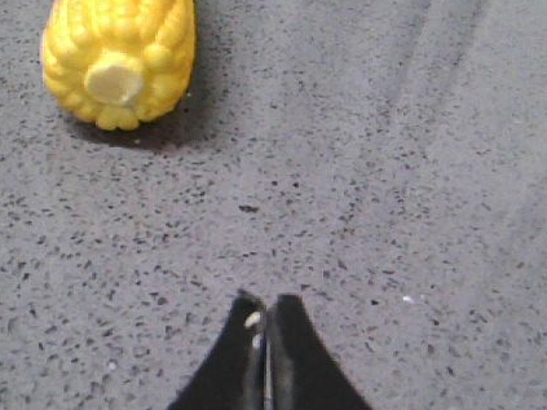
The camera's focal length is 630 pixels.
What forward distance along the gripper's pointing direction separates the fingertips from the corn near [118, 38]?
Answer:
roughly 99 mm
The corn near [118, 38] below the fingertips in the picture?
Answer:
no
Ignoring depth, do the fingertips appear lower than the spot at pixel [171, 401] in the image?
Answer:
no
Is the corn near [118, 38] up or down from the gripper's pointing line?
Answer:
up
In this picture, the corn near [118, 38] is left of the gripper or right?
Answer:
left
